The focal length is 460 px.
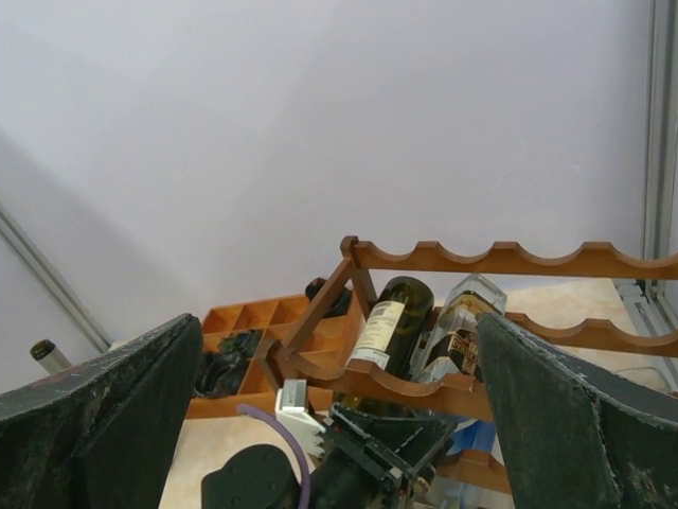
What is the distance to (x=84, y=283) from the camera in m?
1.051

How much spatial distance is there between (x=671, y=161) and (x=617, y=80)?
0.143m

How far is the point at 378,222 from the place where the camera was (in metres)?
0.839

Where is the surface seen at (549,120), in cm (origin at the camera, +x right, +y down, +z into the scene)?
(32.0, -20.4, 68.7)

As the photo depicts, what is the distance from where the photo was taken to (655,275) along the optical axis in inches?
17.74

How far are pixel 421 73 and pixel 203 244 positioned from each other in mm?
530

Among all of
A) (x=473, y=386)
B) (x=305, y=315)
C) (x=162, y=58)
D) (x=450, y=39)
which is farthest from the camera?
(x=162, y=58)

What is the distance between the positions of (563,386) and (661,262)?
1.500 feet

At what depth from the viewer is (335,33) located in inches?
26.34

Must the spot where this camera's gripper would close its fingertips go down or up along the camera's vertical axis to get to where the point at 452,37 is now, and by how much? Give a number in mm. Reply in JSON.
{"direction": "up", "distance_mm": 329}

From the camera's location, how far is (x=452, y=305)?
55.8 cm

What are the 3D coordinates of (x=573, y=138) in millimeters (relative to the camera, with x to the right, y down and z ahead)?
(362, -179, 695)

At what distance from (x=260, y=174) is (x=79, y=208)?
399 millimetres

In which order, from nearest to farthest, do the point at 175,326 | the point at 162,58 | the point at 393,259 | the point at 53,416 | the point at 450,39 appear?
the point at 53,416, the point at 175,326, the point at 393,259, the point at 450,39, the point at 162,58

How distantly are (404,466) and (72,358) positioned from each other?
0.956 meters

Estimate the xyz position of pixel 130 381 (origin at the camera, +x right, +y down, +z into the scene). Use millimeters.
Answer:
(-45, 27, 99)

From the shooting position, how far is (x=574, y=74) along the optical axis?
2.113 feet

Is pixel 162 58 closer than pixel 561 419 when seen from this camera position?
No

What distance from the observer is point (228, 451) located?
0.742 m

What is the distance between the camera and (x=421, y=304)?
2.006 ft

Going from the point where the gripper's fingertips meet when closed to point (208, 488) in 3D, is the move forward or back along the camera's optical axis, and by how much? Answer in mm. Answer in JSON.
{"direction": "forward", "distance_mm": 180}

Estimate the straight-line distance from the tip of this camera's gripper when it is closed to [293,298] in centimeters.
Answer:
81.9

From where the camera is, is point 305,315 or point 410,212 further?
point 410,212

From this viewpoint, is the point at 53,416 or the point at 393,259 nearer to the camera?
the point at 53,416

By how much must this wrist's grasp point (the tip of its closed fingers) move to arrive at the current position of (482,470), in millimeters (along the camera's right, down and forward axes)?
(138, 186, 284)

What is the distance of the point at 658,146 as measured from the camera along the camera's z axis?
25.59 inches

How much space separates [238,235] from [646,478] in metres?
0.878
